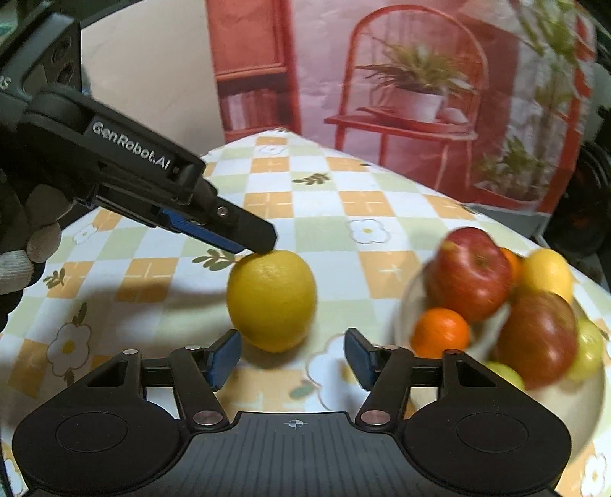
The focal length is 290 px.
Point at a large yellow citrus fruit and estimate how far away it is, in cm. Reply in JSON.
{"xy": [272, 299], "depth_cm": 14.6}
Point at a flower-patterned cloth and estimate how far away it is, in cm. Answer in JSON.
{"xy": [119, 285], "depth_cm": 23.4}
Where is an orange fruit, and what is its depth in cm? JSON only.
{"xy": [440, 330], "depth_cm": 14.9}
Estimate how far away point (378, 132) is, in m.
0.690
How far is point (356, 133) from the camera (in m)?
0.704
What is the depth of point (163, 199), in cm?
11.0
